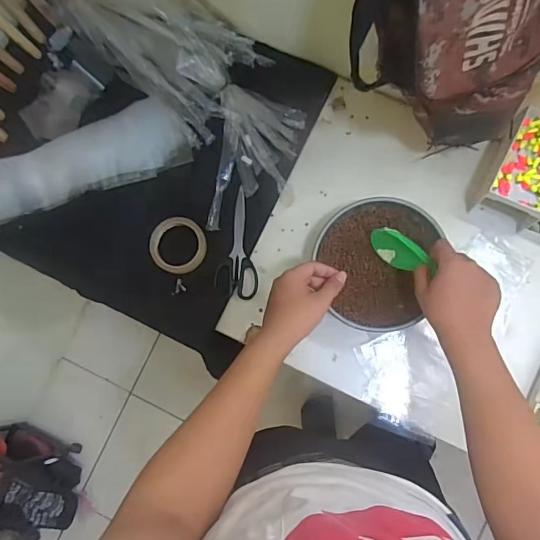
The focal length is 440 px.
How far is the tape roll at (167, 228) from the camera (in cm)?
76.6
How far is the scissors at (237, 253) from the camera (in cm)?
76.2
